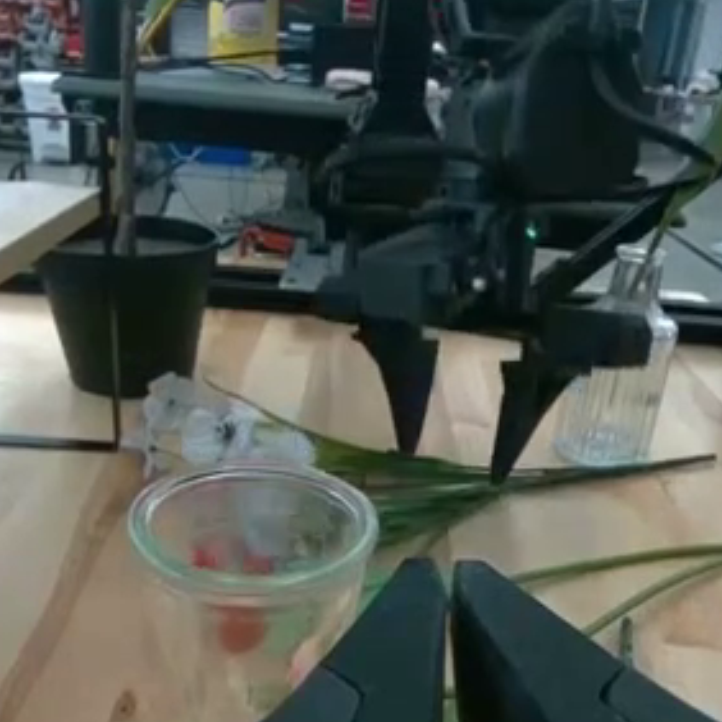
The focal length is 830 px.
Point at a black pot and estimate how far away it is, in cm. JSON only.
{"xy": [152, 280], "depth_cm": 50.3}
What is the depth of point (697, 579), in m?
0.40
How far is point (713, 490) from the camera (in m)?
0.48
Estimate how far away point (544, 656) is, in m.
0.08
